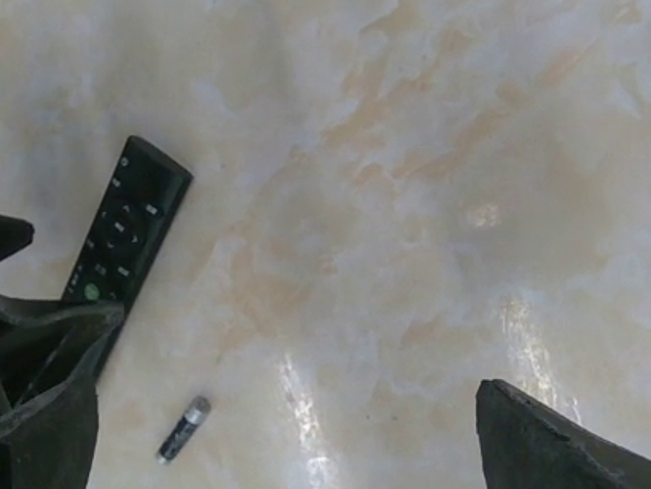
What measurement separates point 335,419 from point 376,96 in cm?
14.4

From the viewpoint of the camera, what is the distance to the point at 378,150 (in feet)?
0.96

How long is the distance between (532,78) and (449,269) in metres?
0.08

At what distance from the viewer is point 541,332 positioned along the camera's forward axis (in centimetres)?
27.1

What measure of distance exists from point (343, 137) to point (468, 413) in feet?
0.42

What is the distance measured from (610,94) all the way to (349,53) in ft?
0.34

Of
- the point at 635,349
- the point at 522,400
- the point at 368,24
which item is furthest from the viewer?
the point at 368,24

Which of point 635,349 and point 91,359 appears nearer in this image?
point 635,349

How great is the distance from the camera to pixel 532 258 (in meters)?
0.27

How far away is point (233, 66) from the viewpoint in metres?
0.32

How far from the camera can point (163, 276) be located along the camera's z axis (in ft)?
1.13

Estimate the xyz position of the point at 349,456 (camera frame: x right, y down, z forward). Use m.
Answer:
(0.011, 0.098, 0.312)

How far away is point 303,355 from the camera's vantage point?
1.039ft

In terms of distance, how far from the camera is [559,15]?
0.847 ft

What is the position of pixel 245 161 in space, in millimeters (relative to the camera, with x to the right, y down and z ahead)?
(-37, -37, 318)

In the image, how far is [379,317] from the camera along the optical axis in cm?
29.9

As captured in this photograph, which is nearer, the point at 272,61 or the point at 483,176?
the point at 483,176

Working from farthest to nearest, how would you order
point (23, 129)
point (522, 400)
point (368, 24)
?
point (23, 129)
point (368, 24)
point (522, 400)

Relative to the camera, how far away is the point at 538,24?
261 millimetres

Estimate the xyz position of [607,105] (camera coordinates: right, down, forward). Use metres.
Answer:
(0.101, -0.049, 0.254)

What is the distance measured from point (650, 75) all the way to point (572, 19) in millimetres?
34

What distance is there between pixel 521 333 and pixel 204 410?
161 millimetres

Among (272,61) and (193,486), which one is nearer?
(272,61)
